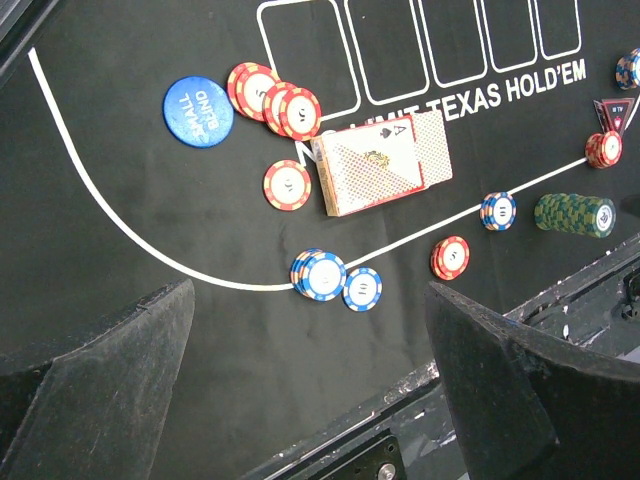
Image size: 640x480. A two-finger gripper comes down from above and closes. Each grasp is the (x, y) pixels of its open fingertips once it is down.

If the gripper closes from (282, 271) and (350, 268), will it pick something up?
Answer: Yes

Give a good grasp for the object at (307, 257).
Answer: [[303, 308], [330, 240]]

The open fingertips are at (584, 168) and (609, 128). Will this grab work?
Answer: Yes

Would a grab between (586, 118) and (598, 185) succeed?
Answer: Yes

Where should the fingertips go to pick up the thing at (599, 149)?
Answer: [[597, 124], [597, 176]]

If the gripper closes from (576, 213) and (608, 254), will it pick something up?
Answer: No

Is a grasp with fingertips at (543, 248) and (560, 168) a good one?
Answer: No

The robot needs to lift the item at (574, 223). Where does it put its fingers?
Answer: [[571, 244], [577, 184]]

